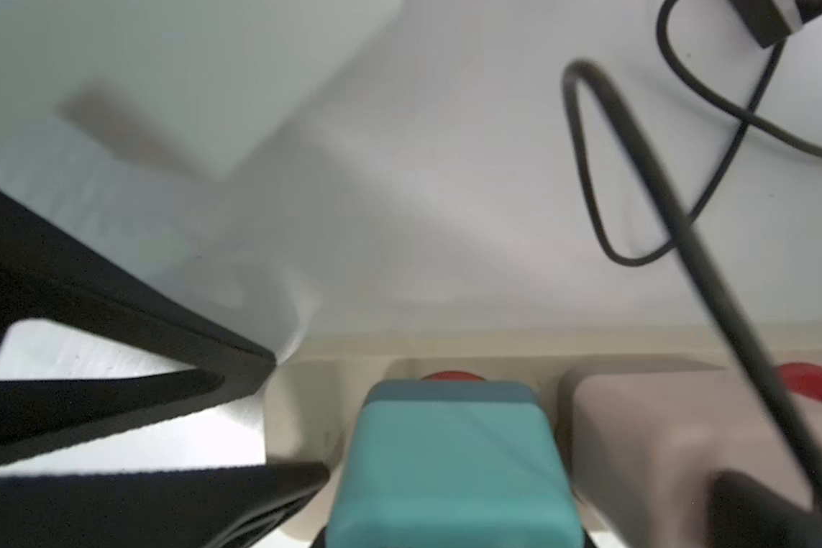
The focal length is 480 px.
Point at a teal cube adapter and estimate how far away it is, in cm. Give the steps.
Location: (454, 493)
Edge pixels: (332, 513), (578, 516)
Size in the image = √((578 - 332)² + (516 - 513)²) = 246 px
Physical size ≈ 3.7 cm
Depth = focal length × physical size / size in the image = 480 × 3.7 / 246 = 7.2 cm
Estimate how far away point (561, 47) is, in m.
0.144
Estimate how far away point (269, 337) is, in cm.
14.7
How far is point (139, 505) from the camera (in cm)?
7.2
